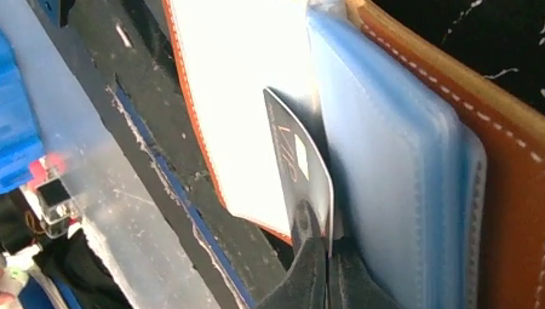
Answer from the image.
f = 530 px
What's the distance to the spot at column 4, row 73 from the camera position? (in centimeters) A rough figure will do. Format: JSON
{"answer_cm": 49}
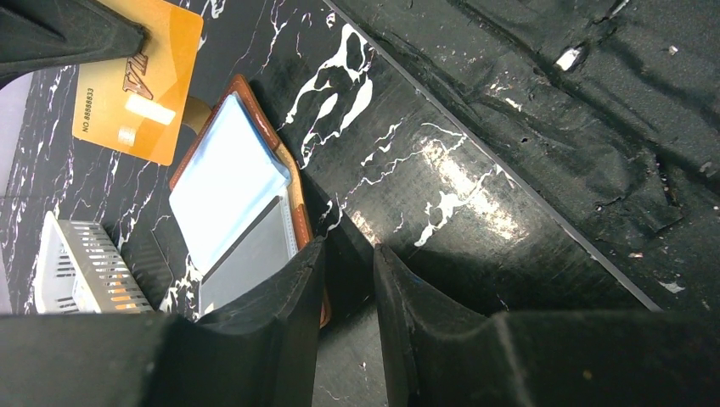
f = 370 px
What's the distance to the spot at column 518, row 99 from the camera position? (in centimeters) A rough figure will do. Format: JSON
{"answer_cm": 13}
